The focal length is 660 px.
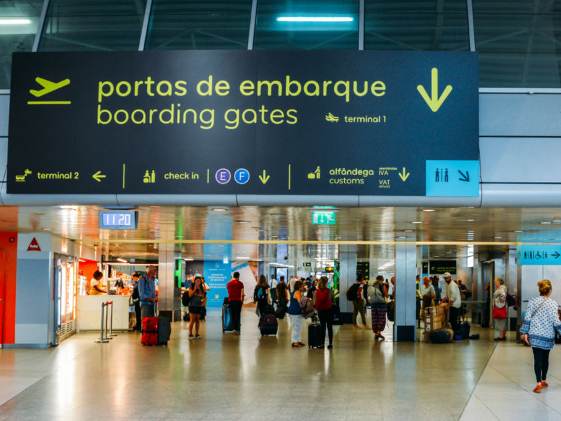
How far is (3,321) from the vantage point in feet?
48.7

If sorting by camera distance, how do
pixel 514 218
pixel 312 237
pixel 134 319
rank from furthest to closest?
pixel 134 319 → pixel 312 237 → pixel 514 218

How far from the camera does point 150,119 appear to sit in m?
9.38

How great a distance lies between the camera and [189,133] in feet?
30.6

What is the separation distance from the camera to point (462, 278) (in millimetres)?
27792

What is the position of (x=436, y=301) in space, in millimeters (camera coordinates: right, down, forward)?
(4479, 2624, 18838)

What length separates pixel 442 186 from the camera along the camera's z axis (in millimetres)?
8927

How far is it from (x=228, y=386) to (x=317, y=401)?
5.30 feet

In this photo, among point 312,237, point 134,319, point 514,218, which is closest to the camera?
point 514,218

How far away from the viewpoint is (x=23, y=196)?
950cm

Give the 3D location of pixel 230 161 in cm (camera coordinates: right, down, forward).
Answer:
(-70, -68, 918)

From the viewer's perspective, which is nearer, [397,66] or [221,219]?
[397,66]

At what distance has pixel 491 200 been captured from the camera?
29.9 feet

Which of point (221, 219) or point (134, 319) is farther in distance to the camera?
point (134, 319)

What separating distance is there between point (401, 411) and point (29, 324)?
9821 mm

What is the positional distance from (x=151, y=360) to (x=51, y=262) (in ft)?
13.5

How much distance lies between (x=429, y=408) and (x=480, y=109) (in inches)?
166

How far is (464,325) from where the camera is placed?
17765 millimetres

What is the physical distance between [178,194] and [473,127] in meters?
4.20

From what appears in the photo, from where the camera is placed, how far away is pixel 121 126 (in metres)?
9.38

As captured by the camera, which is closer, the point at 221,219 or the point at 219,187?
the point at 219,187

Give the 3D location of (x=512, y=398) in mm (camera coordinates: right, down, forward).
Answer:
(3200, 2596, 9041)

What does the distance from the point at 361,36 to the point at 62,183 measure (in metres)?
4.95
